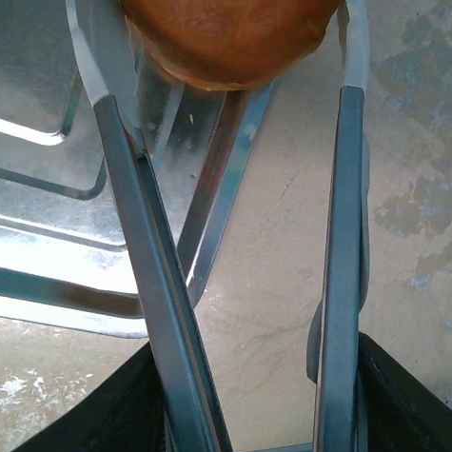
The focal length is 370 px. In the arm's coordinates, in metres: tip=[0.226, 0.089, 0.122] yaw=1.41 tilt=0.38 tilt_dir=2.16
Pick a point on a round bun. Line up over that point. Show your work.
Round bun: at (219, 45)
Spot straight below the gripper: (203, 242)
Offset right in the picture ≈ 0.003 m
Offset up in the picture ≈ 0.087 m
Picture right, in the arm's axes = (cos(yaw), sin(yaw)) = (cos(1.41), sin(1.41)) = (0.160, 0.987)
Picture up, in the arm's axes = (-sin(yaw), cos(yaw)) = (-0.987, 0.160)
Move = offset right × picture right + offset up × picture up = 0.003 × (0.160, 0.987) + 0.087 × (-0.987, 0.160) = (-0.085, 0.017) m
Target = tip + move = (0.226, 0.089) + (-0.085, 0.017) = (0.141, 0.106) m
Distance to move = √((-0.085)² + 0.017²) = 0.087 m
Lined up to begin with (within 0.02 m)? 0.087 ≥ 0.02, so no
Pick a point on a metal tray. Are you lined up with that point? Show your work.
Metal tray: at (37, 242)
Spot straight below the gripper: (203, 242)
Offset right in the picture ≈ -0.083 m
Offset up in the picture ≈ 0.005 m
Picture right, in the arm's axes = (cos(yaw), sin(yaw)) = (cos(1.41), sin(1.41)) = (0.160, 0.987)
Picture up, in the arm's axes = (-sin(yaw), cos(yaw)) = (-0.987, 0.160)
Move = offset right × picture right + offset up × picture up = -0.083 × (0.160, 0.987) + 0.005 × (-0.987, 0.160) = (-0.018, -0.081) m
Target = tip + move = (0.226, 0.089) + (-0.018, -0.081) = (0.208, 0.008) m
Distance to move = √((-0.018)² + (-0.081)²) = 0.083 m
Lined up (within 0.02 m)? 0.083 ≥ 0.02, so no
